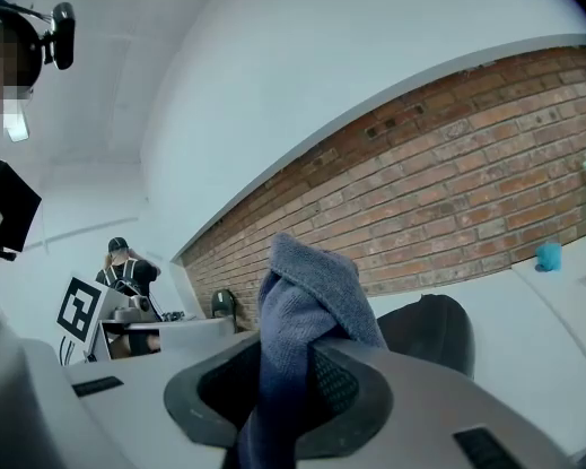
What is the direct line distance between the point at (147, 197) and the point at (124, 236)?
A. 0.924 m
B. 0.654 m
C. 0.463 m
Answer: B.
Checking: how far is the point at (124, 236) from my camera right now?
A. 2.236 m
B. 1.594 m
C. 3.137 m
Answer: B.
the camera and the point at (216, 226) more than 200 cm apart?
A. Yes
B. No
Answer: B.
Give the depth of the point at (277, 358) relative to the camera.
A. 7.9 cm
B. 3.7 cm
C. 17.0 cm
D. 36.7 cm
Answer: A.
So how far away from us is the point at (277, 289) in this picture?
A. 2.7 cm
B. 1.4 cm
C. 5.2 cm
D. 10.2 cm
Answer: D.
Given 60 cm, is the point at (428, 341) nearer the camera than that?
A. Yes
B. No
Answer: A.
